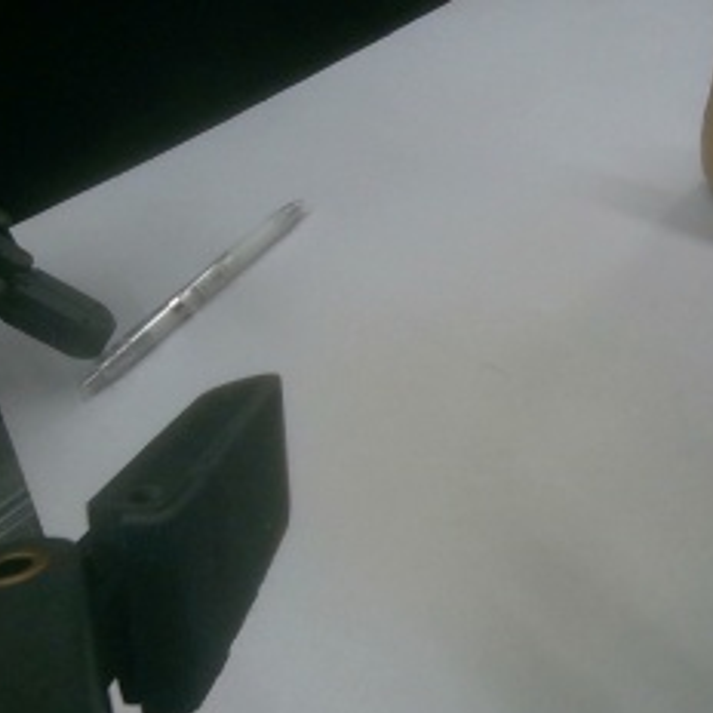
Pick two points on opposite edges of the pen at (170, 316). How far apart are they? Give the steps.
Real size ≈ 14.7 cm
Edges: (83, 390), (302, 206)
Size in pixels = sqrt((302 - 83)^2 + (390 - 206)^2) = 286 px
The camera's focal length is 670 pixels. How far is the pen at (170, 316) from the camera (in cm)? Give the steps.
Distance = focal length * real size / size in pixels = 670 * 14.7 / 286 = 34.4 cm
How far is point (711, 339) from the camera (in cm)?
23.1
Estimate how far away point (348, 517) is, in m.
0.214
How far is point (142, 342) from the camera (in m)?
0.308
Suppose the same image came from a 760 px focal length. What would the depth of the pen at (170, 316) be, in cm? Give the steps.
Distance = focal length * real size / size in pixels = 760 * 14.7 / 286 = 39.1 cm
